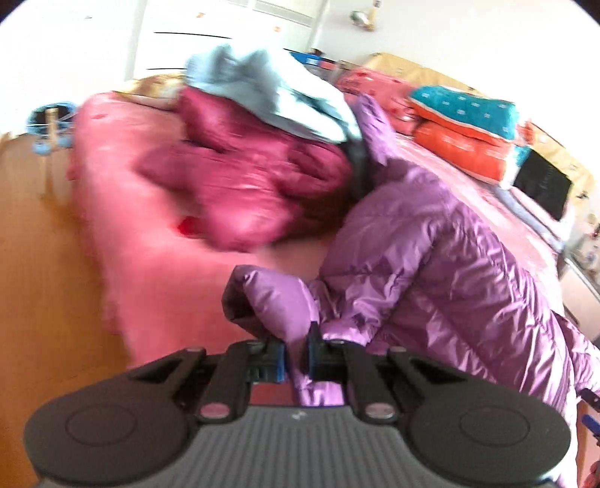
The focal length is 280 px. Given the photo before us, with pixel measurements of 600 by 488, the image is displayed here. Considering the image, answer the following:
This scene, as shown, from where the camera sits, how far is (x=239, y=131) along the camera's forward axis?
34.5 cm

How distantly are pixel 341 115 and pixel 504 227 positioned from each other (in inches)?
36.78

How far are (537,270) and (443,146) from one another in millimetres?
848

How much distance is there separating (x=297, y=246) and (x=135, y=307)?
206 millimetres

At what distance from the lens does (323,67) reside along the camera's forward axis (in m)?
2.032

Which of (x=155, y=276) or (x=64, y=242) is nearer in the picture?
(x=155, y=276)

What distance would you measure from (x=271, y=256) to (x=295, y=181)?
9.7 centimetres

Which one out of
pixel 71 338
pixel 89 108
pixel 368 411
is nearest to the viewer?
pixel 368 411

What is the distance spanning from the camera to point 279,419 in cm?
5.9

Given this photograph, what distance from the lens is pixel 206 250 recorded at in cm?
29.9

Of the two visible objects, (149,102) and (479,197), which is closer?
(149,102)

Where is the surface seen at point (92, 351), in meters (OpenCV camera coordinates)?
(-0.684, 0.296, 0.710)

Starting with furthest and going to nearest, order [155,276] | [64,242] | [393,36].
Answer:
[393,36], [64,242], [155,276]

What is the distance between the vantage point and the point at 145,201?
334mm

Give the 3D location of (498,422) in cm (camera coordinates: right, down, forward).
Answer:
(4.9, 3.9, 4.7)

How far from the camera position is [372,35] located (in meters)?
1.725

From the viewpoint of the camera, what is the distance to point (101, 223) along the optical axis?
1.029ft

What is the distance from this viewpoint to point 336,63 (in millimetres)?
2022

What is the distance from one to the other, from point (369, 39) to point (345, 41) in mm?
251

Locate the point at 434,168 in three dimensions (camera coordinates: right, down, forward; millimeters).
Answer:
(578, -394, 1037)

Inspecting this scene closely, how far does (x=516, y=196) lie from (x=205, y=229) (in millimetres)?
1494

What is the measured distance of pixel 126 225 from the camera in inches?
11.64

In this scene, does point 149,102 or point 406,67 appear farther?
point 406,67
